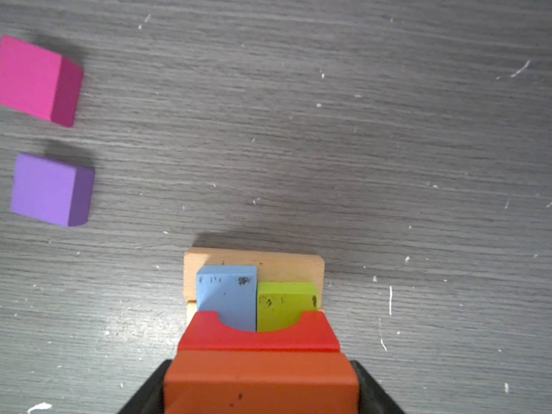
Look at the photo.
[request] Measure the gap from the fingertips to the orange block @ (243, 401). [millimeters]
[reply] Looks like 19 millimeters.
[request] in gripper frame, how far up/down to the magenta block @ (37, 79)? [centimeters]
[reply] Move the gripper 9.3 centimeters up.
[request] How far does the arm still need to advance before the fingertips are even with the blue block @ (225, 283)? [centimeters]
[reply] The blue block @ (225, 283) is 3.4 centimeters ahead.
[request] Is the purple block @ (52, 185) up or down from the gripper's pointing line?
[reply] Shift up.
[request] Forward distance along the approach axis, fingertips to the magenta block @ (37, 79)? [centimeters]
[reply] Around 7.9 centimeters to go.
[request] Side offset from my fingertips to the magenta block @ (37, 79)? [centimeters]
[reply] Should be 10.7 centimeters left.
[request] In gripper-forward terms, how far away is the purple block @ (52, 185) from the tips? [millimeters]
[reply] Still 63 millimeters.
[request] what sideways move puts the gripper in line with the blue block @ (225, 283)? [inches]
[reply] Looks like 0.6 inches left.
